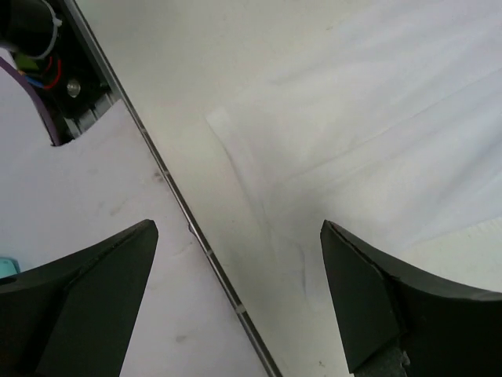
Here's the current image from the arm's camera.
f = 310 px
Which thirds line would the metal strip have to cross the centre of the frame to reach: right or left? Answer: right
If the camera were level and pointing due south, would the metal strip be toward the west or east? Answer: east
